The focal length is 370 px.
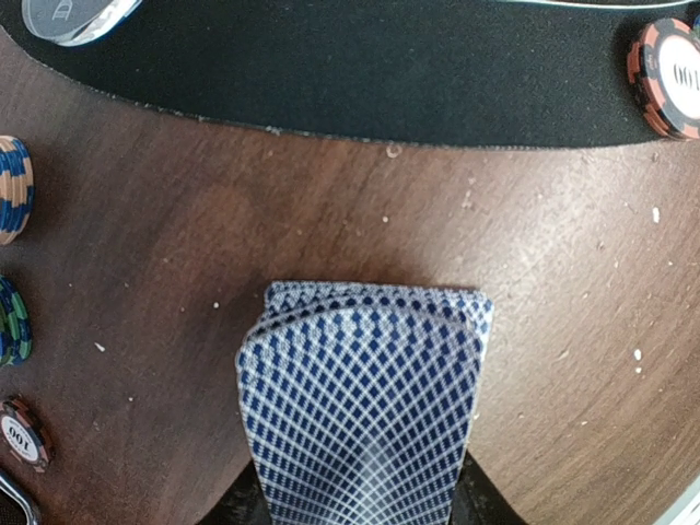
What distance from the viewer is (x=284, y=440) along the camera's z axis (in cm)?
6.9

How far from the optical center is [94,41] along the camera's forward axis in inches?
3.11

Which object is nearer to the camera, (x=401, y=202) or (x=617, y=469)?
(x=401, y=202)

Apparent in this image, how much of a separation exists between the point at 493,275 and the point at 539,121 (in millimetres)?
45

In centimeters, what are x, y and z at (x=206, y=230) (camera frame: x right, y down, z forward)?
(-4.3, -1.2, 9.7)

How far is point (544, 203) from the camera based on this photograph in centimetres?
9.5

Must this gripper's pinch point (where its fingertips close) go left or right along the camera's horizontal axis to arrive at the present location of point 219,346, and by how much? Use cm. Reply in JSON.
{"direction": "left", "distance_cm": 4.4}

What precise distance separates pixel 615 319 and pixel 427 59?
0.100 meters

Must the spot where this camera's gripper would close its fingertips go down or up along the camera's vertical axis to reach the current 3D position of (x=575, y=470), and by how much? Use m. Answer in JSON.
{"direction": "down", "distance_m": 0.028}

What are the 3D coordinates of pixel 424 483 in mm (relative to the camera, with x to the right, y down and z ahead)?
(14, 47, 73)

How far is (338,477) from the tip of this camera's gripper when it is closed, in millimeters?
20

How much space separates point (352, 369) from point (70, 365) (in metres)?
0.115

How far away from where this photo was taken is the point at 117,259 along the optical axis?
0.099 m

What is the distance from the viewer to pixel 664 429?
0.116 meters

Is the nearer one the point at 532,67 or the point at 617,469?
the point at 532,67

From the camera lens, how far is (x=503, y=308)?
102 millimetres

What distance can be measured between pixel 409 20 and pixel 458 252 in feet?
0.212

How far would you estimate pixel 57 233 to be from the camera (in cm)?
9.6

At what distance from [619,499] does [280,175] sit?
7.95 inches

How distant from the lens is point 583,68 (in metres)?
0.083

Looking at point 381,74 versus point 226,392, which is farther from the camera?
point 226,392

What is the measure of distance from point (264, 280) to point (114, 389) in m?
0.075

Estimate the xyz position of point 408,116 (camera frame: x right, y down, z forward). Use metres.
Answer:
(0.012, -0.040, 0.087)

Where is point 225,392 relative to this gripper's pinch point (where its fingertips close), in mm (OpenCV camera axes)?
(-44, -15, 15)

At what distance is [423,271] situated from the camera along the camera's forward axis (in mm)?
99
